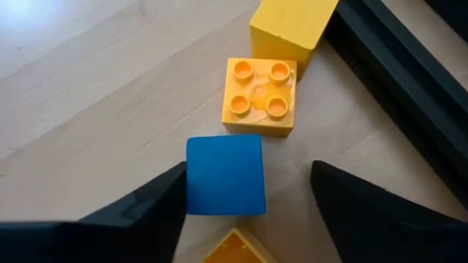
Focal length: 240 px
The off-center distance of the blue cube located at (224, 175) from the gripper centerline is 1.4 cm left.
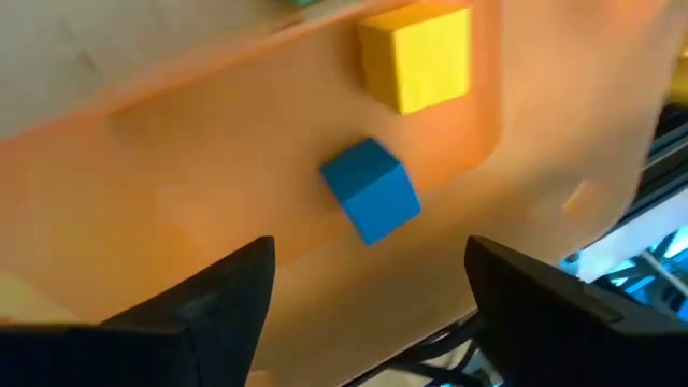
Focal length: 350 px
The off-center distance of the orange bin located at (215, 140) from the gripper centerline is 6.0 cm left.
